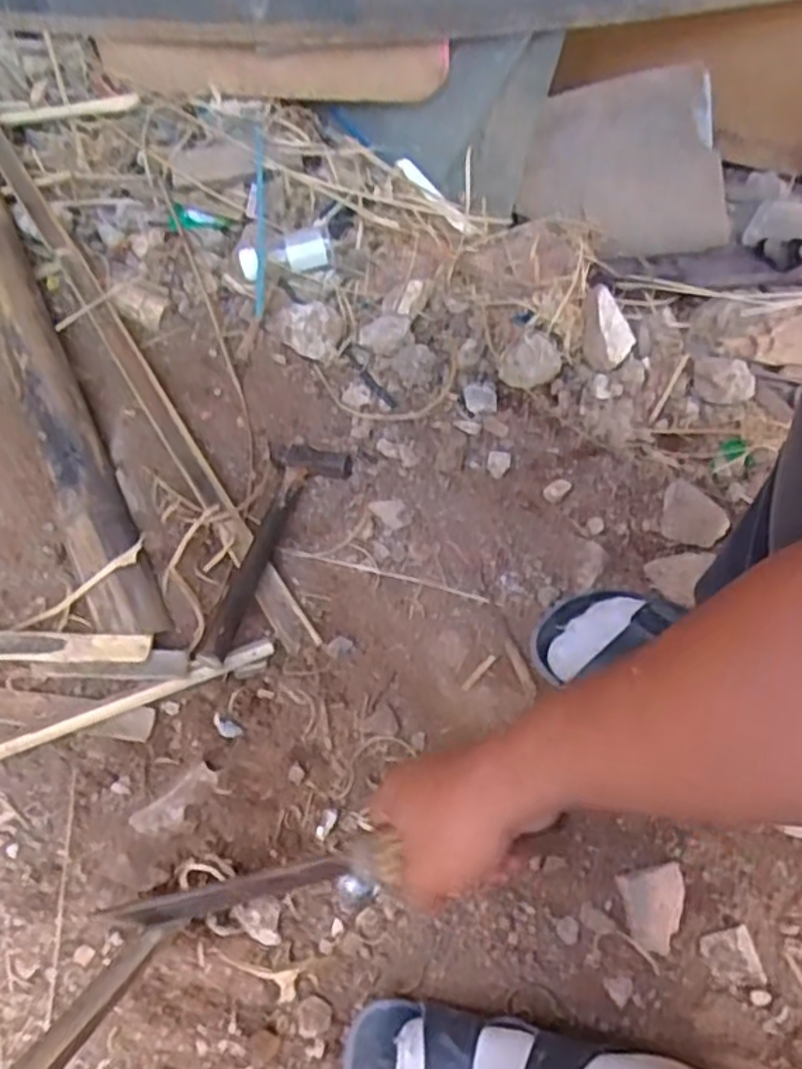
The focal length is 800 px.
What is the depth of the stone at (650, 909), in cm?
57.2
